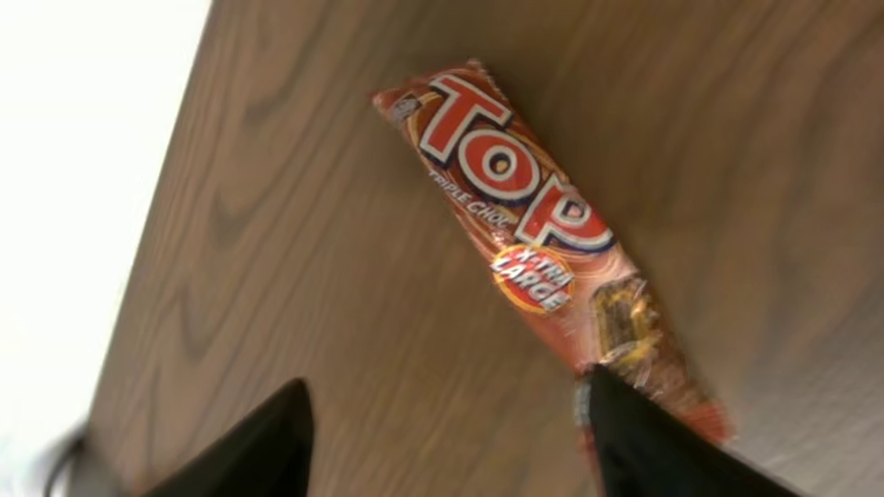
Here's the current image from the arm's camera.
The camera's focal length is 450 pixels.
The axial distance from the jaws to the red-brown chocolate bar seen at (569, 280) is 8 centimeters.
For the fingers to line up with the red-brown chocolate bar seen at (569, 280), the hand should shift 5 centimeters right.
